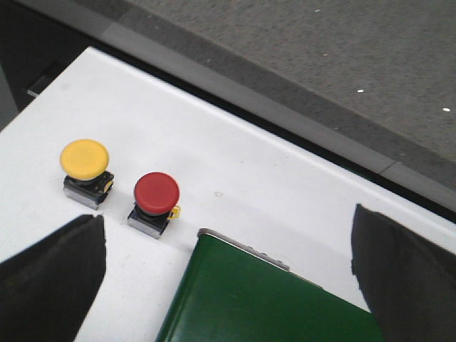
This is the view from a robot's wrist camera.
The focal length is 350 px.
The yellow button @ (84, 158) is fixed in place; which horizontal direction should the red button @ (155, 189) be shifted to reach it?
left

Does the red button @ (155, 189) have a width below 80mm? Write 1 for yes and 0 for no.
1

